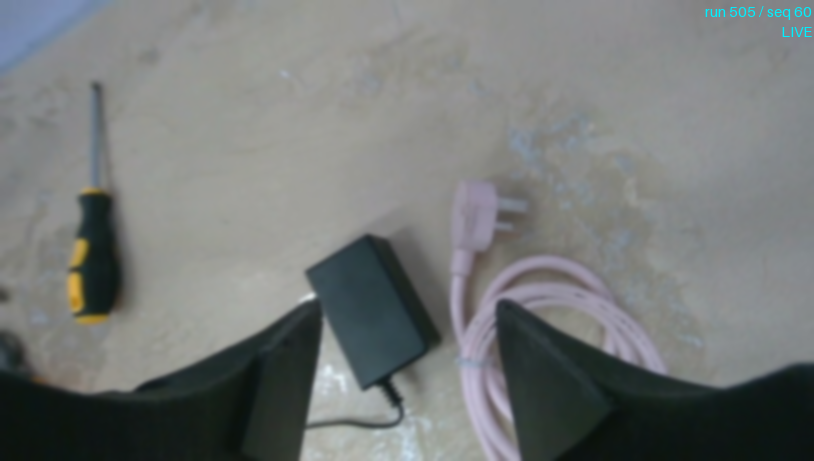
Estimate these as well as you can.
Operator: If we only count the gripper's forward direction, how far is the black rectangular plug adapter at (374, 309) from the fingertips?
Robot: 1.5in
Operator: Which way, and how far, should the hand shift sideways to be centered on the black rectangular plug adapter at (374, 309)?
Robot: 0.7in to the left
